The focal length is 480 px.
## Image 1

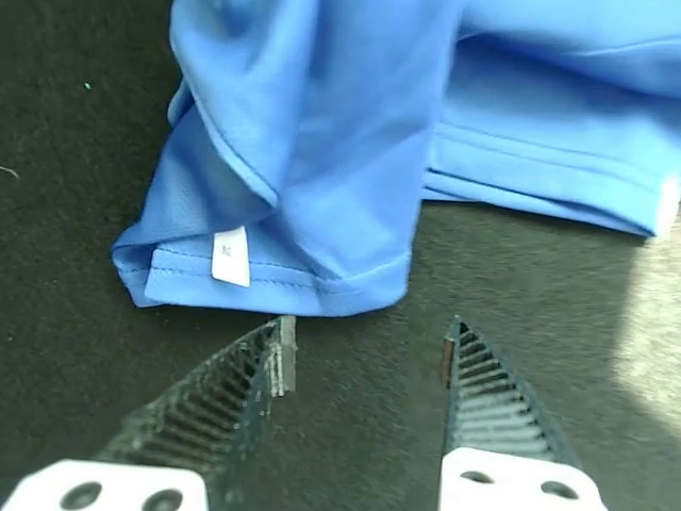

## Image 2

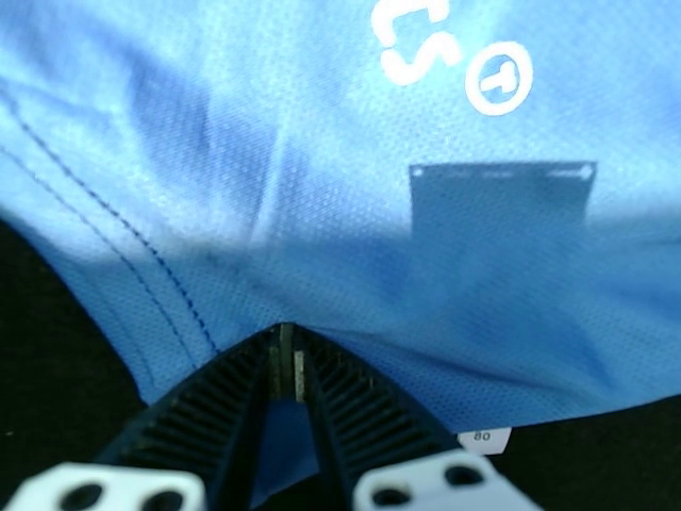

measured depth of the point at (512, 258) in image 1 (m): 0.160
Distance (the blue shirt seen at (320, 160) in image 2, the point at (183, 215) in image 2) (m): 0.035
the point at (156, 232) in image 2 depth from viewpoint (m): 0.117
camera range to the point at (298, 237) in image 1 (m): 0.142
